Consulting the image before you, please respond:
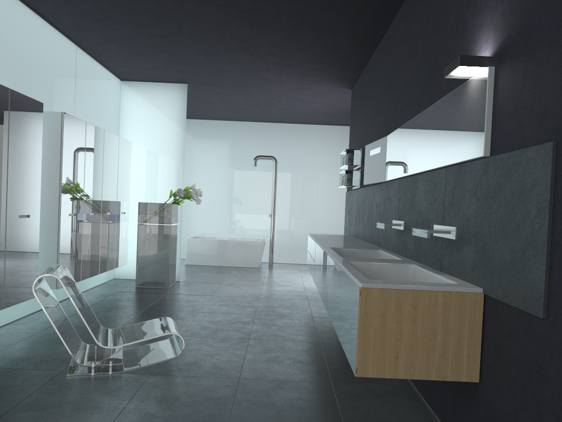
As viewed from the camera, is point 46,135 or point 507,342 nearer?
point 507,342

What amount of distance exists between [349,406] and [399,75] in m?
3.51

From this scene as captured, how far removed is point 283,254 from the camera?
13.2 metres

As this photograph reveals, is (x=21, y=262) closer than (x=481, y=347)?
No

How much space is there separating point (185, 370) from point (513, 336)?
9.52ft

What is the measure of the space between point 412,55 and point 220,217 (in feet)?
29.4

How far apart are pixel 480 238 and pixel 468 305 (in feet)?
1.34

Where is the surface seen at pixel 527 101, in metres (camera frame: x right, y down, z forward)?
(1.25, -0.61, 2.48)

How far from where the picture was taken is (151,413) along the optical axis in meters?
3.47

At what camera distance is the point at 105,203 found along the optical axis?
762 centimetres

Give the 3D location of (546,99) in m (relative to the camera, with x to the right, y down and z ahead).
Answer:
(1.25, -0.57, 2.29)

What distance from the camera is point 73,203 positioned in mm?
6451

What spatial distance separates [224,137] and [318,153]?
2.56m

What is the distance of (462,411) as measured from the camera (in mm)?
3141

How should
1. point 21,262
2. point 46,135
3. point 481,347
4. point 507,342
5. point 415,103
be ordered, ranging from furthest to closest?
point 46,135
point 21,262
point 415,103
point 481,347
point 507,342

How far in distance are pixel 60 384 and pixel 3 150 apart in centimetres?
238

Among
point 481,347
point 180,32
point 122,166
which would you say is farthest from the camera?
point 122,166

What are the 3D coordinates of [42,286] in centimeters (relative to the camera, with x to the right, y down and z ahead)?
(-214, 58, 436)

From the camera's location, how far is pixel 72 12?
19.6 ft

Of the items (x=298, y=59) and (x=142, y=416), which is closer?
(x=142, y=416)

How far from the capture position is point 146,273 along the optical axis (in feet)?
28.0

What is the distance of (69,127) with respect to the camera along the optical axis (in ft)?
20.5

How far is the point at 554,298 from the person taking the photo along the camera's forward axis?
2152 millimetres
